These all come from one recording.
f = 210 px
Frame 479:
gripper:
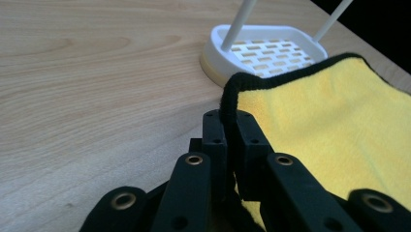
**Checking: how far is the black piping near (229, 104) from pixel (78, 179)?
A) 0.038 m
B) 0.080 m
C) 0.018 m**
B)

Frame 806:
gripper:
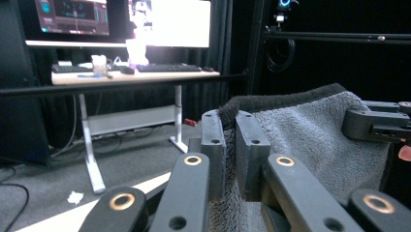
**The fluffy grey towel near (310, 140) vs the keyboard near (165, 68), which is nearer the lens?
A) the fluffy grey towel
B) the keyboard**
A)

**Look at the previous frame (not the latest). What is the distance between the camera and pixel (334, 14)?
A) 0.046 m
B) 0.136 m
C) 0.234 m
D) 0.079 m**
C)

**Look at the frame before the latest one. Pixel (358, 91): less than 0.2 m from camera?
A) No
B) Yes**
A)

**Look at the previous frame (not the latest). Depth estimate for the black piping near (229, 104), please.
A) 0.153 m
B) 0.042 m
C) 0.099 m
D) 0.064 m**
C)

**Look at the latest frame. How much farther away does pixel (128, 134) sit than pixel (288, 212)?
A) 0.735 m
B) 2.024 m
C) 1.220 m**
B)

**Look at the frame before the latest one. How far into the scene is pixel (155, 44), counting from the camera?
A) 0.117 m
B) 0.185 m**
B)

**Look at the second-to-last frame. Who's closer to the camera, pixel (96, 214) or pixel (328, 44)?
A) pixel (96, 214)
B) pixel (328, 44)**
A)

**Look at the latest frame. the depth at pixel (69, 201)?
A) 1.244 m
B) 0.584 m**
A)

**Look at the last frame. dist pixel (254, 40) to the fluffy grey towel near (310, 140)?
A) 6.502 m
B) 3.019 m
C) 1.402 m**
C)

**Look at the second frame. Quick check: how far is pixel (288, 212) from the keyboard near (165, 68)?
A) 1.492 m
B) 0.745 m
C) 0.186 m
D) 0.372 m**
A)

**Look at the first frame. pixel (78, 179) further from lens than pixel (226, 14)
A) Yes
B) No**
B)

